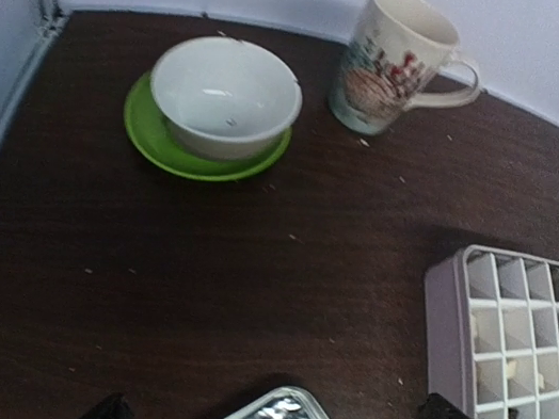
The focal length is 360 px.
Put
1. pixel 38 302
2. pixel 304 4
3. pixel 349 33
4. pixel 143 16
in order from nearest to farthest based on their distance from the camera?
pixel 38 302 → pixel 143 16 → pixel 304 4 → pixel 349 33

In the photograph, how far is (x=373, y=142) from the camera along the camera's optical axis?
1.227 ft

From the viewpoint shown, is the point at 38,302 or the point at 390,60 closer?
the point at 38,302

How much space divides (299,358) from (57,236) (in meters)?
0.210

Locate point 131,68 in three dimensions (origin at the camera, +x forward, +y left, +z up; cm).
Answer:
(34.1, 15.5, 15.2)

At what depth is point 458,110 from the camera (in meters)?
0.457

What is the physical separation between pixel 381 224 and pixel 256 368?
0.569 feet

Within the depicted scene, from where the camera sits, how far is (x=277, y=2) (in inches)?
17.03

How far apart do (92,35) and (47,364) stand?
0.356 m

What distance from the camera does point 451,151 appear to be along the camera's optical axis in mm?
408

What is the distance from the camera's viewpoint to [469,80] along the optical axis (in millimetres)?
523

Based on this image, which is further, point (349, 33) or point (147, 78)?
point (349, 33)

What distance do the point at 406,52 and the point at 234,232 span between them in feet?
0.681

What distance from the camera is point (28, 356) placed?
19.7cm

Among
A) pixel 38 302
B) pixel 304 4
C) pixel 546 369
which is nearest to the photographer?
pixel 38 302

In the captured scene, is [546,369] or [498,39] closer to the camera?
[546,369]

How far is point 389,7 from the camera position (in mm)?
297

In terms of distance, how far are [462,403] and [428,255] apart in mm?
147

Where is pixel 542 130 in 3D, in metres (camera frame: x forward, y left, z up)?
(0.530, -0.482, 0.152)

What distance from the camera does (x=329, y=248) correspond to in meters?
0.300

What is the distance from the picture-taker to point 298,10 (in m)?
0.444

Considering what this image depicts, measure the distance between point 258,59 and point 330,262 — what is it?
0.187 meters

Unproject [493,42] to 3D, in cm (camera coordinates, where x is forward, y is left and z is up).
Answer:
(46.5, -34.1, 27.2)
